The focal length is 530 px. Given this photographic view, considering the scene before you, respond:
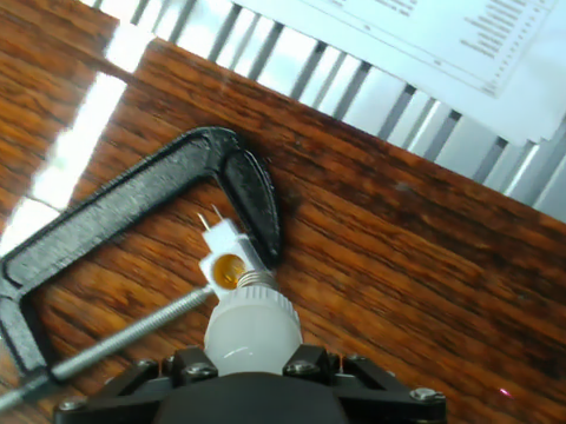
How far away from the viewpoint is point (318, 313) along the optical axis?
1.465ft

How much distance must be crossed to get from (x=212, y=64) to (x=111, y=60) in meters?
0.095

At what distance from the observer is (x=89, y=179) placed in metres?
0.478

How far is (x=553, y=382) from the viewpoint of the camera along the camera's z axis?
418 mm

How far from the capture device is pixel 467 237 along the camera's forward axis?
1.384 ft

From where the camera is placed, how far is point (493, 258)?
0.420 m

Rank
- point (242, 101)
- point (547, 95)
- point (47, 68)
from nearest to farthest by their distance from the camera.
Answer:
1. point (547, 95)
2. point (242, 101)
3. point (47, 68)

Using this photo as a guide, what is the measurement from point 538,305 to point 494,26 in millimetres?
214

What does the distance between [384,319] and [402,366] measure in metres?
0.040

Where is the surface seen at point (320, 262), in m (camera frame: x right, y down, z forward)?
(0.031, 0.042, 0.444)

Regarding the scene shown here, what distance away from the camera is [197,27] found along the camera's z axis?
0.454m

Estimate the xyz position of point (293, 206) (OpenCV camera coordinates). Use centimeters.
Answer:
(0.8, -0.4, 44.5)

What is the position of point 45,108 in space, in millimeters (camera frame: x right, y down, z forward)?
(-219, -95, 483)

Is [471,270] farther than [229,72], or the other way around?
[229,72]

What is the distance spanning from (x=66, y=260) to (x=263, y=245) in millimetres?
183

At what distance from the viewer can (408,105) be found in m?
0.426

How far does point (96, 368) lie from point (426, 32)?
0.405m

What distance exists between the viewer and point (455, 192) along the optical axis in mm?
422

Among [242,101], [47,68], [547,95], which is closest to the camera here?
[547,95]

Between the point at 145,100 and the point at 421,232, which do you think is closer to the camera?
the point at 421,232

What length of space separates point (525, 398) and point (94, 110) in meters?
0.430

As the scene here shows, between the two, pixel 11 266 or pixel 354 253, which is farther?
pixel 11 266

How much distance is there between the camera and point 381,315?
1.435ft
